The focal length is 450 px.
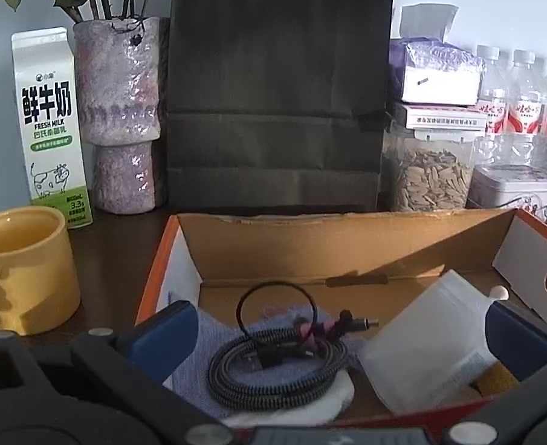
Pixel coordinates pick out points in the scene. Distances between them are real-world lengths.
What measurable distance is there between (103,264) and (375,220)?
0.899 feet

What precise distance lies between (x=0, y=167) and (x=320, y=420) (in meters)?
0.66

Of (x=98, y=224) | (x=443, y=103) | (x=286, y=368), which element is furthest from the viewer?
(x=98, y=224)

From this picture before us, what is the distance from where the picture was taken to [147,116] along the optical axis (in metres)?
0.51

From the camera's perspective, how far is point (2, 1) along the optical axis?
0.54 m

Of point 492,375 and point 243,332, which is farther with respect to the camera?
point 243,332

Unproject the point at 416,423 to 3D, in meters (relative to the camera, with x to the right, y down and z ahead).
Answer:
(0.060, 0.091, 0.180)

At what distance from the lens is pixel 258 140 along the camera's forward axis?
51.9 cm

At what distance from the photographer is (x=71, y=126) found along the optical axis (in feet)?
1.55

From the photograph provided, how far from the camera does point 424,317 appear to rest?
0.26 meters

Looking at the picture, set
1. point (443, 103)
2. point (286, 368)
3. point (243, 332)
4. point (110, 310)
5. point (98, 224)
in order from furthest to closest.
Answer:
point (98, 224) → point (443, 103) → point (110, 310) → point (243, 332) → point (286, 368)

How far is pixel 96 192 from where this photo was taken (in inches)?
22.02

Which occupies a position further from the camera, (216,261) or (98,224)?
(98,224)

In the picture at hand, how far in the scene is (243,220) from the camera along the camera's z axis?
0.38 meters

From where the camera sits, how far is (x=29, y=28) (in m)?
0.56

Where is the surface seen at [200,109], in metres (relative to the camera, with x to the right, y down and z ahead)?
(-0.086, -0.129, 0.507)

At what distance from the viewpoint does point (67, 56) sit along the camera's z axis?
0.45 meters

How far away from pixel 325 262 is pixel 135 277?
18.3cm

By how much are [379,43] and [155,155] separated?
302 mm

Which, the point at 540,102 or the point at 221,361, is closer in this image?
the point at 221,361

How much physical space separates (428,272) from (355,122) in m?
0.19

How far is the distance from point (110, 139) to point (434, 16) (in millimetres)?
405

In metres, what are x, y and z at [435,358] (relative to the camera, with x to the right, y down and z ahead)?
(0.088, 0.077, 0.233)
